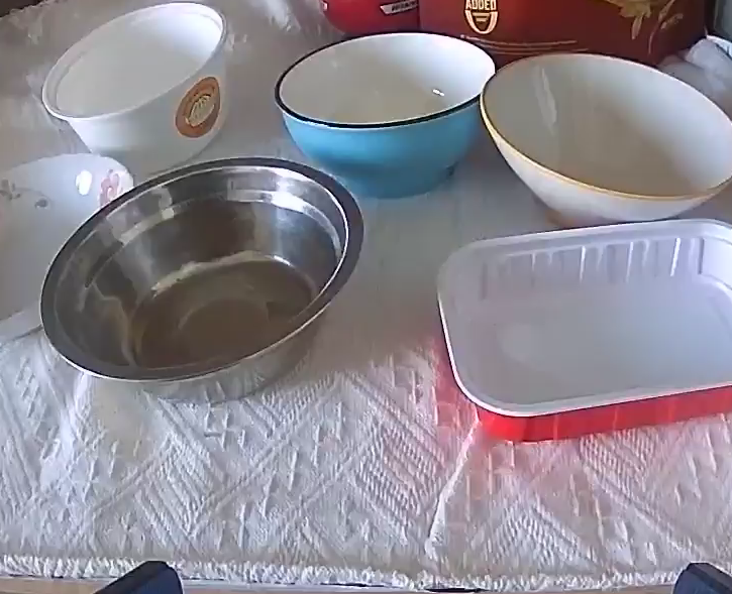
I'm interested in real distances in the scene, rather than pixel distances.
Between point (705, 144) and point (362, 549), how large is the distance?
1.004 feet

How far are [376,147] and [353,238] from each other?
8.4 centimetres

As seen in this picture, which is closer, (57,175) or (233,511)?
(233,511)

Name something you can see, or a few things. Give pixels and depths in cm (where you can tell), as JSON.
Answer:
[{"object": "tilted gold-rimmed white bowl", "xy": [609, 134], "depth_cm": 44.7}, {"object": "steel bowl", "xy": [205, 275], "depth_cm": 44.4}, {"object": "blue bowl", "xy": [387, 109]}]

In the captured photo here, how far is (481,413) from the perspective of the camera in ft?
1.08

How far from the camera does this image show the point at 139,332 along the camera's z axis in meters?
0.42

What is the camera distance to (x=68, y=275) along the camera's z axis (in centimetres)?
39.0

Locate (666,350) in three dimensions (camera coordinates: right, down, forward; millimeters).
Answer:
(152, 25, 360)

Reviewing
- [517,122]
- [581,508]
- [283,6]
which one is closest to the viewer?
[581,508]

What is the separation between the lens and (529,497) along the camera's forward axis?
30.9cm

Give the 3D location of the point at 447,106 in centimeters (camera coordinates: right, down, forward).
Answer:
(5.3, -12.9, 49.5)

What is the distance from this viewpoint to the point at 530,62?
45.1 centimetres

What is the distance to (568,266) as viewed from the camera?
39.1cm

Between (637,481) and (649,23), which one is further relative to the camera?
(649,23)

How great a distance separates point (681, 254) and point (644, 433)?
0.380 feet

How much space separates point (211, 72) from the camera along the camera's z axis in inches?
20.21

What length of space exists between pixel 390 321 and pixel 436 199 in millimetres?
112

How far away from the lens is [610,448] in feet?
1.06
